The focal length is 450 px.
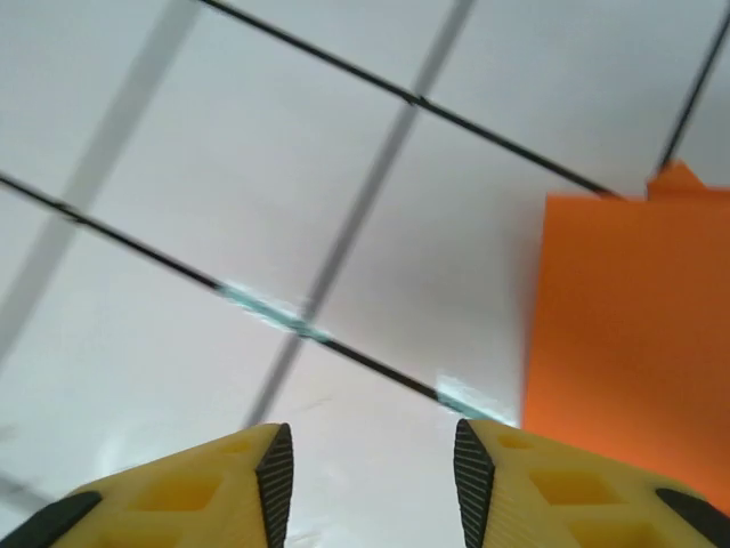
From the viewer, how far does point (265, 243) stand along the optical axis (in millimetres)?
171

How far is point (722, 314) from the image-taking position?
17.3 centimetres

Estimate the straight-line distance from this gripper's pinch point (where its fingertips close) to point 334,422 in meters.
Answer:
0.078

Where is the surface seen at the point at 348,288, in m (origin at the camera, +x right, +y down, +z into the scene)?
(-0.006, 0.004, 0.171)

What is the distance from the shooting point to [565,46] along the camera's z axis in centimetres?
17.9

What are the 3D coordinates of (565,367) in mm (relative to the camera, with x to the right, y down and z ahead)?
(76, 33, 170)

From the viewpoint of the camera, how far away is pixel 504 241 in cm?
17.3

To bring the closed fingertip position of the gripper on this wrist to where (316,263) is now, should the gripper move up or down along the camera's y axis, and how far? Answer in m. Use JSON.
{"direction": "up", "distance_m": 0.040}

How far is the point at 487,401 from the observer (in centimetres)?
16.9

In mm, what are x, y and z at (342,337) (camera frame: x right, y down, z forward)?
(-8, 22, 169)

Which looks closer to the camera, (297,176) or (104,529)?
(104,529)

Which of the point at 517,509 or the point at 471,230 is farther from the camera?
the point at 471,230

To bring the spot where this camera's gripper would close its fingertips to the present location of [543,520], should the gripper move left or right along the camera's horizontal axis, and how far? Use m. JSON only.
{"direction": "right", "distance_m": 0.020}

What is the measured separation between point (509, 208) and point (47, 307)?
17.9 centimetres

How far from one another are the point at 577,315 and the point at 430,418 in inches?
2.70

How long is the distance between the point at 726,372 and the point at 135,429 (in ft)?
0.736

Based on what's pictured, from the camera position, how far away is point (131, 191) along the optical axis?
0.171 metres

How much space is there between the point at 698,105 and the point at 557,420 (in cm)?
13.7

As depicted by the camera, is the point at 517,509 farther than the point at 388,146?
No

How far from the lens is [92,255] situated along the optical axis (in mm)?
169

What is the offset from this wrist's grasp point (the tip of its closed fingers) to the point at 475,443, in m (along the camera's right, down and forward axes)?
(0.017, -0.006, -0.015)

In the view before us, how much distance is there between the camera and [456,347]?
17.0 centimetres

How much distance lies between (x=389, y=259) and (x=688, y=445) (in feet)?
0.437

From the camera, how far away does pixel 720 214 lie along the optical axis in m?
0.175

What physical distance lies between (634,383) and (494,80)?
129 millimetres
